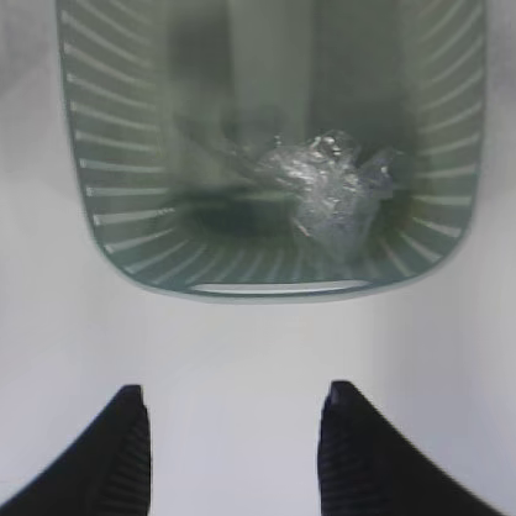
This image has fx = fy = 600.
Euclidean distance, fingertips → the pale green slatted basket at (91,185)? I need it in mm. approximately 149 mm
